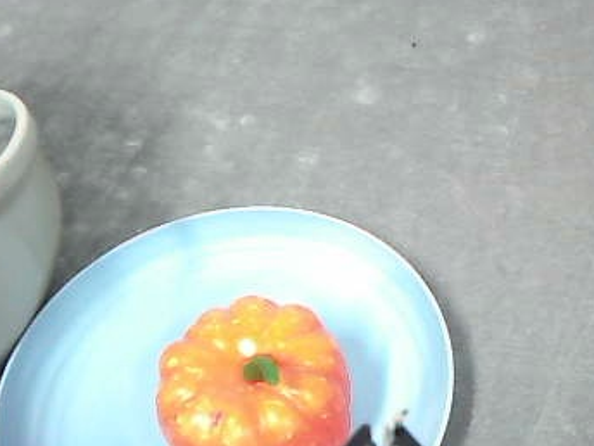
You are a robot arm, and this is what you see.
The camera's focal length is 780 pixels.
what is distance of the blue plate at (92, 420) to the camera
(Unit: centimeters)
36.2 centimeters

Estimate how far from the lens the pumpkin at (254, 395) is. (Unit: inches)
11.7 inches

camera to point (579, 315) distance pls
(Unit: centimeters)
36.1 centimeters

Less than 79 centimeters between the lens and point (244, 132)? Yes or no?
Yes

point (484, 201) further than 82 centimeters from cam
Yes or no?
No

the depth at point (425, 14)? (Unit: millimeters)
542 millimeters

